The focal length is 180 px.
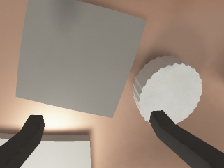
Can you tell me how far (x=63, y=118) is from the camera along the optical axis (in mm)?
159

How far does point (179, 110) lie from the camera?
0.482ft

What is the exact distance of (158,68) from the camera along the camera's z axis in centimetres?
13.0

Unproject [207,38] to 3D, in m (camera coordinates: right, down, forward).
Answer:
(0.088, -0.040, 0.145)

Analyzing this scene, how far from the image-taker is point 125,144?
0.600ft

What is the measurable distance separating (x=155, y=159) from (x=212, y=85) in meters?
0.106

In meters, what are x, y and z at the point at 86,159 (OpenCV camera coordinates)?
(-0.024, 0.078, 0.175)

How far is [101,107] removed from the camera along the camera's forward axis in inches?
6.16

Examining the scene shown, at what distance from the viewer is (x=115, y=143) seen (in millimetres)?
181

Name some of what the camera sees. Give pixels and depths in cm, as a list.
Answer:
- tile [76,54]: 13.4 cm
- cap [167,88]: 13.6 cm

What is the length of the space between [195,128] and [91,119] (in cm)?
11.9

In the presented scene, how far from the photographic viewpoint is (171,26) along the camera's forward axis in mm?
136

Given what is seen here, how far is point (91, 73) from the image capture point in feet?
0.465

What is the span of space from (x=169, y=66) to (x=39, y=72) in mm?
101
